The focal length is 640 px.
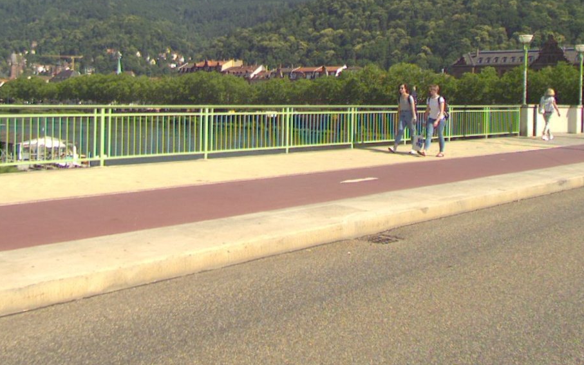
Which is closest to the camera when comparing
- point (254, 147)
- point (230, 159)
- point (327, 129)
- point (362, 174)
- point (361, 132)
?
point (362, 174)

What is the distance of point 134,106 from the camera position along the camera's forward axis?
1123 centimetres

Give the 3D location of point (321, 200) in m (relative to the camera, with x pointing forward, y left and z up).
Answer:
(8.49, -0.35, -0.22)

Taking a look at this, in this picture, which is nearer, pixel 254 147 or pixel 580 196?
pixel 580 196

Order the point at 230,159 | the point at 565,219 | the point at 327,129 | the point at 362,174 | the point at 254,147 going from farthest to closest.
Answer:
the point at 327,129 → the point at 254,147 → the point at 230,159 → the point at 362,174 → the point at 565,219

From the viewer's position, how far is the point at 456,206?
9.23 m

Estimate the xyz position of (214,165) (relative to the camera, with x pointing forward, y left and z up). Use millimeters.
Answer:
(11515, 1406, 281)

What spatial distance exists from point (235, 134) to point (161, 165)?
233cm

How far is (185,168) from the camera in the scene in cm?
1103

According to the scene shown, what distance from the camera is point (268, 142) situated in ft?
46.0

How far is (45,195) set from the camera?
7.88 meters

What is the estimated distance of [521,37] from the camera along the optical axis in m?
23.7

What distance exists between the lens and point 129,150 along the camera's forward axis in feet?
37.3

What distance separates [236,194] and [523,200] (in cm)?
465

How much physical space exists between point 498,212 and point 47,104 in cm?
692

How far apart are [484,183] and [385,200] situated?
2.70 metres

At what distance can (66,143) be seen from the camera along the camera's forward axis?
1020cm

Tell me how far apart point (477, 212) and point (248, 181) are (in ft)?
10.4

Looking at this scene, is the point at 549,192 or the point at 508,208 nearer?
the point at 508,208

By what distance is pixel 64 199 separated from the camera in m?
7.58

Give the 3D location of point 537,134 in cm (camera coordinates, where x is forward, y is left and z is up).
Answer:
(2394, -849, 171)

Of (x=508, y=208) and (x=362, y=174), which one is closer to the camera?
(x=508, y=208)

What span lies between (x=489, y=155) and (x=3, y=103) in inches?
431
